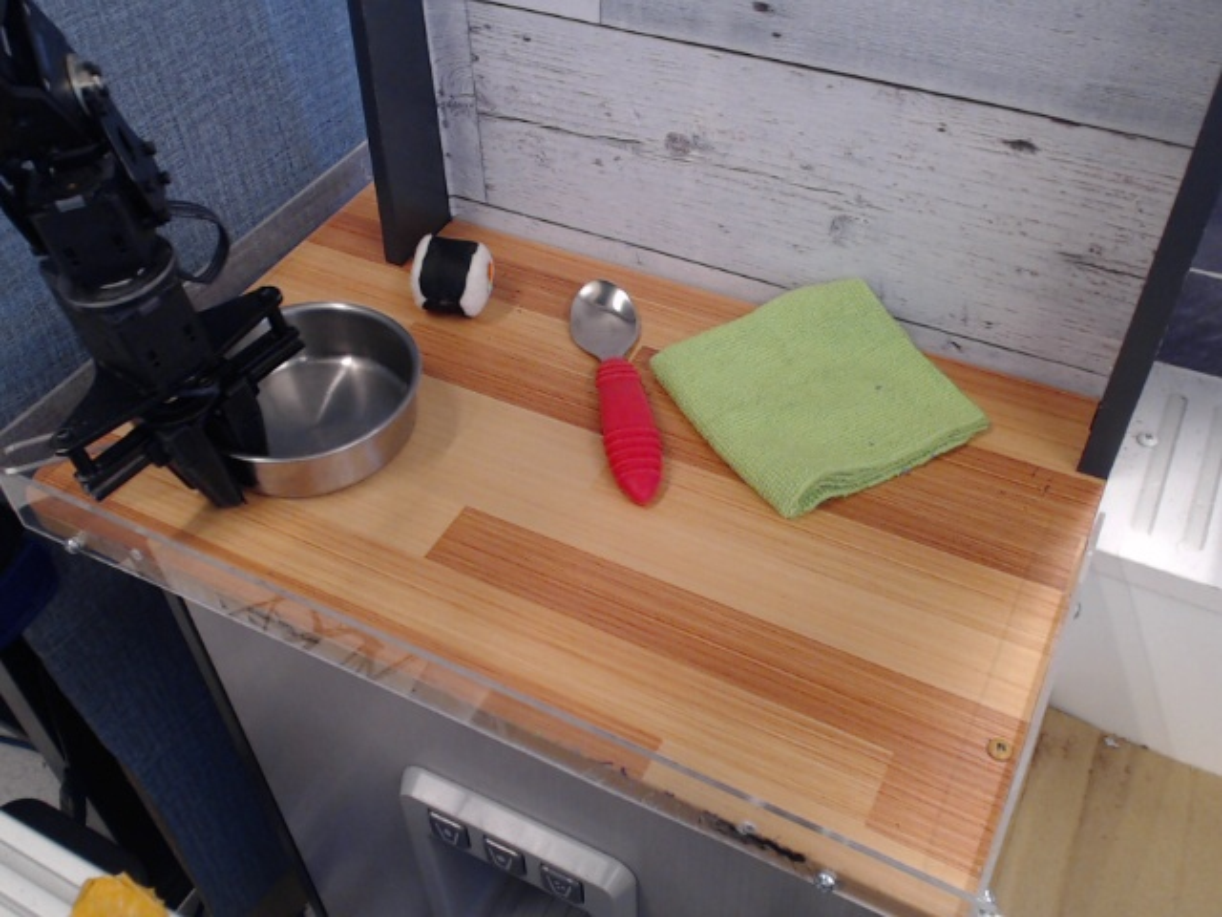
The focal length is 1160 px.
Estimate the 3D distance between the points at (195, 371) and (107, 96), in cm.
10.2
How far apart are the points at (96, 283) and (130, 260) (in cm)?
1.5
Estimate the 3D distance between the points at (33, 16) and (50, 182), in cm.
6.5
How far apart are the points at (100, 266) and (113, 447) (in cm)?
7.7
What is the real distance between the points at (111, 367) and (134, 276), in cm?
5.7
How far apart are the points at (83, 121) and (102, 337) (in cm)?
9.4
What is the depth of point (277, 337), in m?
0.464
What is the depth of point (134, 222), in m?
0.385
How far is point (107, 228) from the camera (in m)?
0.379
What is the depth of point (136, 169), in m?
0.376
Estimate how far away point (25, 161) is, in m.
0.355
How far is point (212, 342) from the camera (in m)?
0.438
